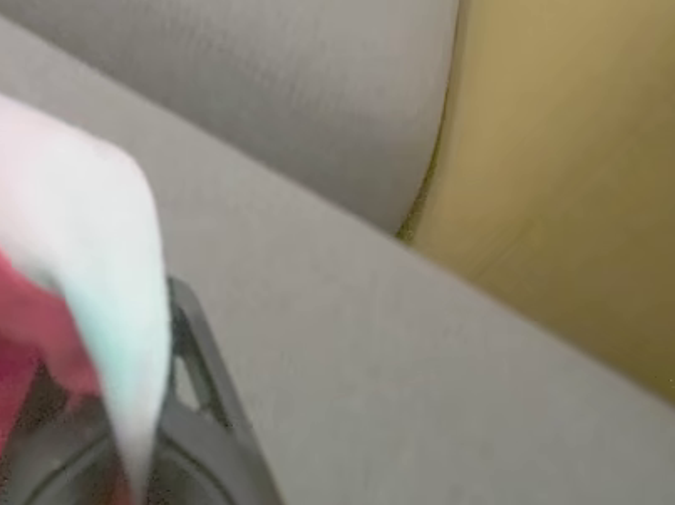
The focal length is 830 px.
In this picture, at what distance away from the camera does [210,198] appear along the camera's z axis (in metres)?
0.36

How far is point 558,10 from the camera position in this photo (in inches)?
23.64

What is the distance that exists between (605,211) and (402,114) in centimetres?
14.8

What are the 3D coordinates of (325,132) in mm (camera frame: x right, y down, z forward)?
(-9, -79, 562)

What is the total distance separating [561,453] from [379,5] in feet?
1.24

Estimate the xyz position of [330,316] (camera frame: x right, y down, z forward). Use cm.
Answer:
(-0.4, 2.6, 34.6)

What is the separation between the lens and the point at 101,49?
52.2 cm

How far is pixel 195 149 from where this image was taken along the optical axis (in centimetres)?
38.6

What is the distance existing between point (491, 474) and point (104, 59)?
34.9 cm

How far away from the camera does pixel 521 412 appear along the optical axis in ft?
1.23

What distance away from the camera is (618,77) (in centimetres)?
49.9

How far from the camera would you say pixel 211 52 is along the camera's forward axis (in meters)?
0.53

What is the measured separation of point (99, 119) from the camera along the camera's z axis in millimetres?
356

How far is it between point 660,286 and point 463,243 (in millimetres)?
114

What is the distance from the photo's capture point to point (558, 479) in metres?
0.36

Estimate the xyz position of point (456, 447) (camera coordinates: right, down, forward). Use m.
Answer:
(0.043, 0.074, 0.333)
